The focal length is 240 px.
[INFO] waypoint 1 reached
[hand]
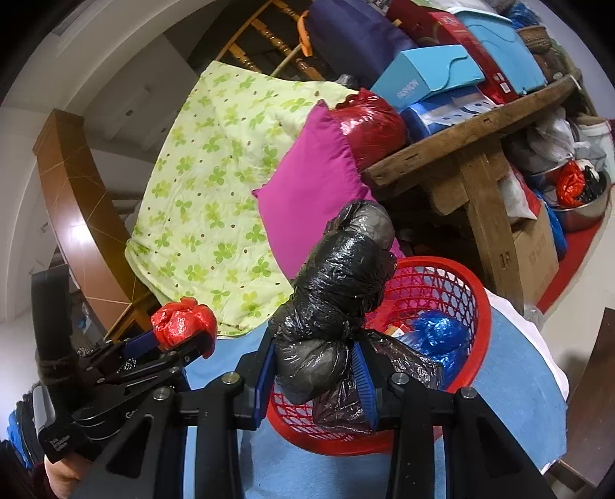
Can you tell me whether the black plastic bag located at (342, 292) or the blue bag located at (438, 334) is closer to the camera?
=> The black plastic bag
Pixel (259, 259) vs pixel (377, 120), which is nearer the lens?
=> Pixel (377, 120)
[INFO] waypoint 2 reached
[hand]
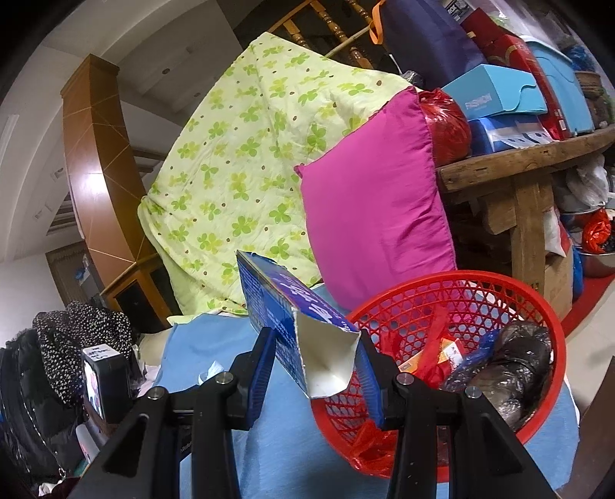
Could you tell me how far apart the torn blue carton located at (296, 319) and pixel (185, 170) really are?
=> 1.296 m
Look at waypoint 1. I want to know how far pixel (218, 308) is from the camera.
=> 1.035 m
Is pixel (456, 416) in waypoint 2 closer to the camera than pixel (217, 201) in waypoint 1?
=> Yes
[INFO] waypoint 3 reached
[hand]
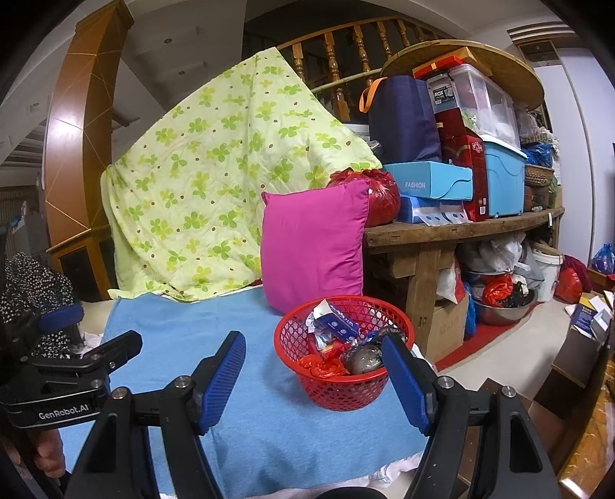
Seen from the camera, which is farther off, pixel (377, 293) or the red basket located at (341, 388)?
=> Pixel (377, 293)
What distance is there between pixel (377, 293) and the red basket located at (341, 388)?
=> 0.802 m
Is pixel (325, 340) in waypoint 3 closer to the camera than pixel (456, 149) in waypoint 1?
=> No
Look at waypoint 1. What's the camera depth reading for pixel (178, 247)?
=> 1.129 m
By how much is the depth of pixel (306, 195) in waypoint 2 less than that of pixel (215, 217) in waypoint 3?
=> 0.637 m
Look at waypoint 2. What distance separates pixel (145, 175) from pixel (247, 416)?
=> 4.891 m
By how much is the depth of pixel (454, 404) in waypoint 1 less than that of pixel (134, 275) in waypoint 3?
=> 0.996 m
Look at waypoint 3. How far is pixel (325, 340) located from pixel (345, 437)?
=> 0.204 m
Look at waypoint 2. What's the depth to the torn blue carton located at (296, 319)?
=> 0.097 m
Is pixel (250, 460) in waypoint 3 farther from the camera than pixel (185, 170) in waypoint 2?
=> No
